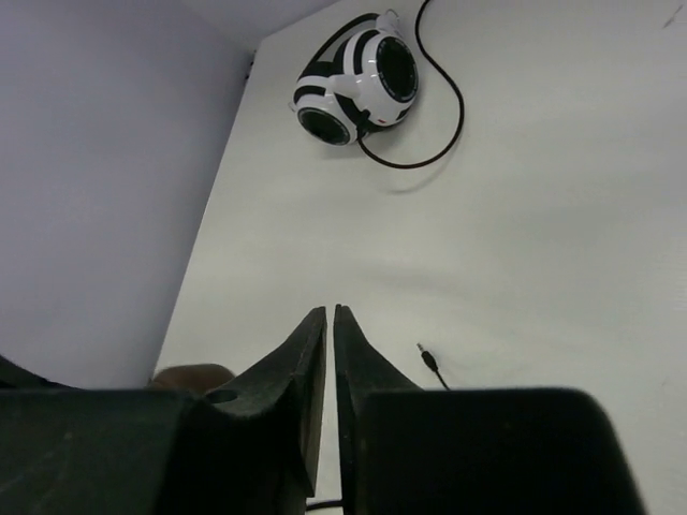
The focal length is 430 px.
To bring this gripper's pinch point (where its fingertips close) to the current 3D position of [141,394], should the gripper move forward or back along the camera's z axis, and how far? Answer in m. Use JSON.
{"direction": "back", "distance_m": 0.115}

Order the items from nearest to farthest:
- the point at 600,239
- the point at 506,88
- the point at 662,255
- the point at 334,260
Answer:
the point at 662,255, the point at 600,239, the point at 506,88, the point at 334,260

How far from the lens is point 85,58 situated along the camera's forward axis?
665 mm

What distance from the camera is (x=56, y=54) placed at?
25.18 inches

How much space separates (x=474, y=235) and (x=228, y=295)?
384mm

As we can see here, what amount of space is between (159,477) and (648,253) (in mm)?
333

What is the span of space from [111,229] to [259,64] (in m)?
0.391

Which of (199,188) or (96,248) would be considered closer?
(96,248)

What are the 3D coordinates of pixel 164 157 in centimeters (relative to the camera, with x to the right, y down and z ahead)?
(-32.7, -18.7, 76.3)

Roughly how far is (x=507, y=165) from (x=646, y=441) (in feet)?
0.755

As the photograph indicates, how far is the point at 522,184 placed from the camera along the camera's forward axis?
0.358 m

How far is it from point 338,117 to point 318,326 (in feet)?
1.231

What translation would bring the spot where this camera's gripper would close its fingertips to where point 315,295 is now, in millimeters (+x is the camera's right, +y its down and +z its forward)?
(-30, 22, 344)

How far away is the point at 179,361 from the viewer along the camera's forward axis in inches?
26.06

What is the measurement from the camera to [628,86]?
1.054ft

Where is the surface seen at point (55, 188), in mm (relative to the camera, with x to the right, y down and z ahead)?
(-450, -112, 650)

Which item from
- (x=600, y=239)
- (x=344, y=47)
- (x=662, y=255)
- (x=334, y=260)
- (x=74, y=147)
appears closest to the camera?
(x=662, y=255)

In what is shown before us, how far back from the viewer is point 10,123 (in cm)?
60.7

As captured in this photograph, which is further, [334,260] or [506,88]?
[334,260]

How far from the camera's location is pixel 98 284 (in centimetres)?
70.2

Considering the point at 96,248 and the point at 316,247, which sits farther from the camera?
the point at 96,248

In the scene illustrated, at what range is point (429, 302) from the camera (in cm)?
38.7

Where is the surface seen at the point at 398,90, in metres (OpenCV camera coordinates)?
(0.054, -0.172, 0.429)

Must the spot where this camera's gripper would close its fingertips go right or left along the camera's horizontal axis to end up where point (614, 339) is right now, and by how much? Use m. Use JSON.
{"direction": "right", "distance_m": 0.185}

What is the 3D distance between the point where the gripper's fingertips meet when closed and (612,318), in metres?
0.232

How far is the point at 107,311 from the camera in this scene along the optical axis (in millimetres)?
714

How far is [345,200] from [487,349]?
9.76 inches
